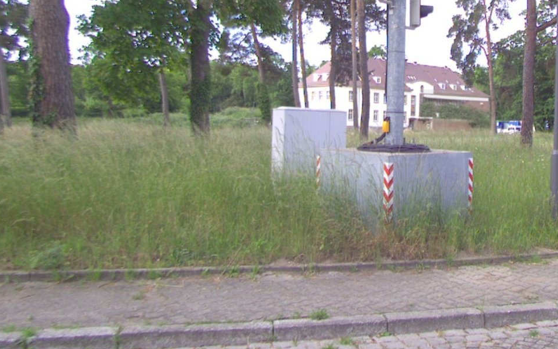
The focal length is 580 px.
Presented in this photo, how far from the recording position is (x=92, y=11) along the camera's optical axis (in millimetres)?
16294

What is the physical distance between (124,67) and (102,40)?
85.3 inches

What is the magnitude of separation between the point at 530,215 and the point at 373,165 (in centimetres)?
216

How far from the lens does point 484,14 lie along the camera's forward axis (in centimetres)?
6956

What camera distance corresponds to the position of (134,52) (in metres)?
17.0

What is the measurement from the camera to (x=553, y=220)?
6.52m

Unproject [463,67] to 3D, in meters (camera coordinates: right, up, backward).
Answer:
(22.61, 12.61, -68.43)

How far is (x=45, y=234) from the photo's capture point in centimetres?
631

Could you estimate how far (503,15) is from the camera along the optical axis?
68.4m

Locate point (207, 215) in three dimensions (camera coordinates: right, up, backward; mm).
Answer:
(-741, -422, -6618)

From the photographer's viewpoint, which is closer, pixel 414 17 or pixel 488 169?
pixel 414 17

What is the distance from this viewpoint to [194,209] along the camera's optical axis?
676 centimetres

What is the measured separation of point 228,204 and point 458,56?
66184mm

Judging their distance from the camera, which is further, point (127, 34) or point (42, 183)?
point (127, 34)

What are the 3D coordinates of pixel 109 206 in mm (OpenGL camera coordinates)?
(-1713, -301, -6480)

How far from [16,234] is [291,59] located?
41726 millimetres

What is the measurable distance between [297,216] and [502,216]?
2.44 m

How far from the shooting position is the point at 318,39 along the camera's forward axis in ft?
197

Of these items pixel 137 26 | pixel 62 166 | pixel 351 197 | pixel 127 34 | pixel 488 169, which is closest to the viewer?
pixel 351 197

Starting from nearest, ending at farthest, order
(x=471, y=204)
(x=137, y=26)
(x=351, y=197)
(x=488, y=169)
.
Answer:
1. (x=351, y=197)
2. (x=471, y=204)
3. (x=488, y=169)
4. (x=137, y=26)

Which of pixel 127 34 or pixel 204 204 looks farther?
pixel 127 34

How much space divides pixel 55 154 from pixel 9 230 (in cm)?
161

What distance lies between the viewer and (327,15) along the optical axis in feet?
170
